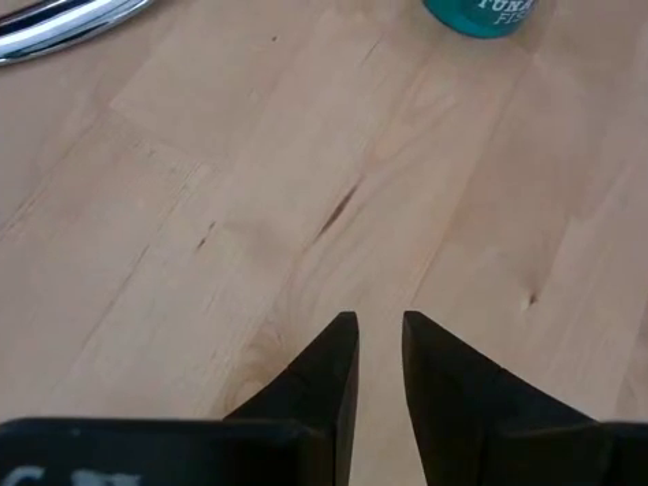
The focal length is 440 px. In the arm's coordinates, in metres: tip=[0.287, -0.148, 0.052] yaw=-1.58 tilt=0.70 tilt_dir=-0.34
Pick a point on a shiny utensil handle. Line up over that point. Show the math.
Shiny utensil handle: at (56, 22)
Going straight down, the gripper lands at: (323, 347)
Gap right in the picture ≈ -0.107 m
Gap up in the picture ≈ 0.118 m
Picture right, in the arm's axes = (cos(yaw), sin(yaw)) = (cos(-1.58), sin(-1.58)) = (-0.009, -1.000)
Picture up, in the arm's axes = (-sin(yaw), cos(yaw)) = (1.000, -0.009)
Move = gap right × picture right + gap up × picture up = -0.107 × (-0.009, -1.000) + 0.118 × (1.000, -0.009) = (0.119, 0.106) m
New position = tip + move = (0.287, -0.148) + (0.119, 0.106) = (0.406, -0.042) m
Distance to move = √(0.119² + 0.106²) = 0.159 m
Lined up before moving (within 0.02 m)? 0.159 ≥ 0.02, so no
